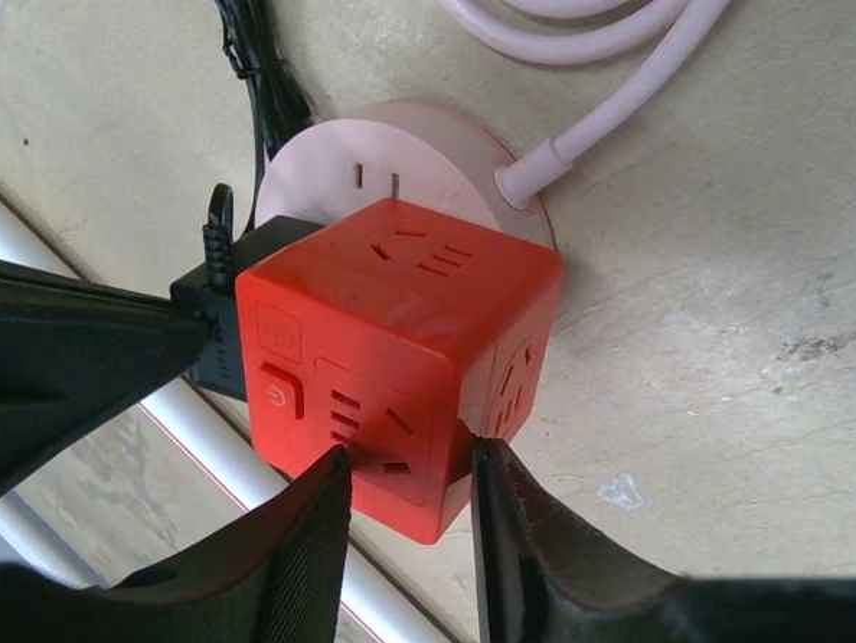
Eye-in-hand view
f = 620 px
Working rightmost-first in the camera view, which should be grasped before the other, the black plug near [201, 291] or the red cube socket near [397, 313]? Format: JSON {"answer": "the red cube socket"}
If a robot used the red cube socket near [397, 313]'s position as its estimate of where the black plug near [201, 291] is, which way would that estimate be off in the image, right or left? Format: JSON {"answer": "right"}
